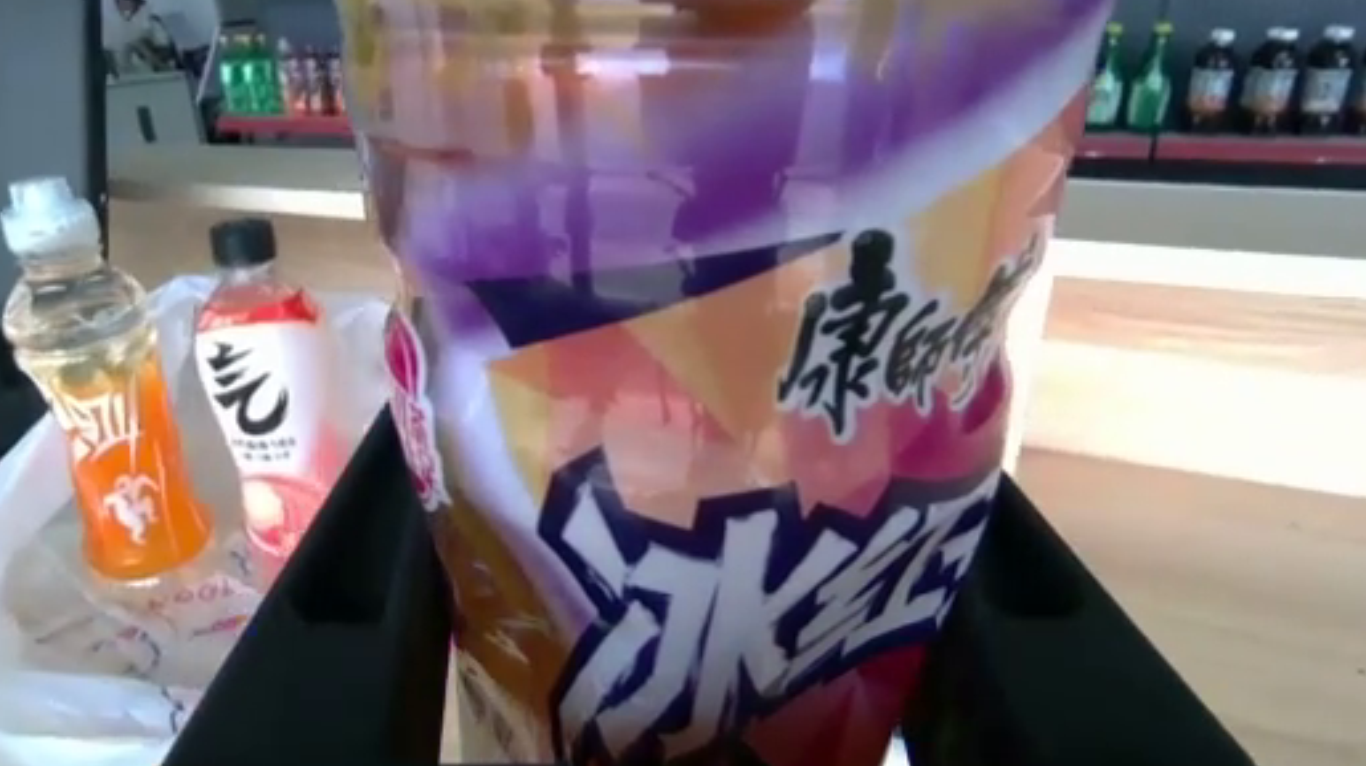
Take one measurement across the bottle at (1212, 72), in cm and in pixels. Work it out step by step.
Actual span: about 17.1 cm
Edge pixels: (1203, 130), (1220, 31)
Apparent span = sqrt((1220 - 1203)^2 + (130 - 31)^2) = 100 px
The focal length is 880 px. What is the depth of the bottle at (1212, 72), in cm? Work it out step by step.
Depth = focal length * actual span / apparent span = 880 * 17.1 / 100 = 150.5 cm
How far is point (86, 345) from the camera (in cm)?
42.3
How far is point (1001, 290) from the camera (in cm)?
6.8
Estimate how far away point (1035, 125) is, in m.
0.06
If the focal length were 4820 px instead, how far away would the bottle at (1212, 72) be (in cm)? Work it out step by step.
Depth = focal length * actual span / apparent span = 4820 * 17.1 / 100 = 824.2 cm
